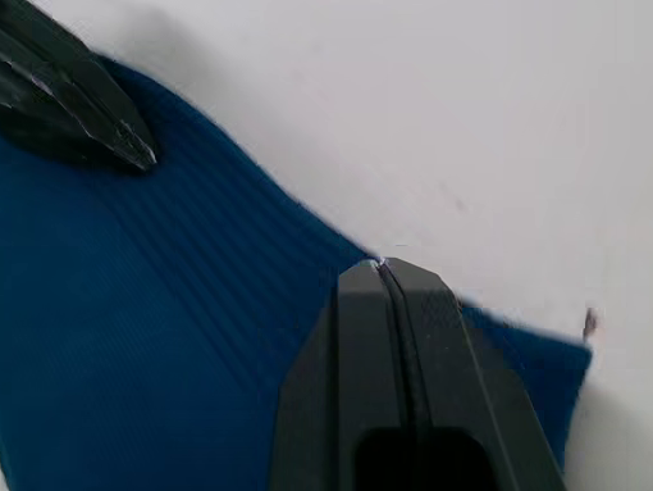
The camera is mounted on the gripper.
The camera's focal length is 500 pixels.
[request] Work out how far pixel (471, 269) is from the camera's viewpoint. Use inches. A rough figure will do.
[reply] 4 in.
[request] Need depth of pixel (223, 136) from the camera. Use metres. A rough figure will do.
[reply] 0.14 m.
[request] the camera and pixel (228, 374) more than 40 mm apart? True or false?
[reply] True.
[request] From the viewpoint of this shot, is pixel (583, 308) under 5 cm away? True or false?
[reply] False.
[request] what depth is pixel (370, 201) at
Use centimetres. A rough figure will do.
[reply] 12 cm.
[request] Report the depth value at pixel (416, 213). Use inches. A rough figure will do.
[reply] 5 in.
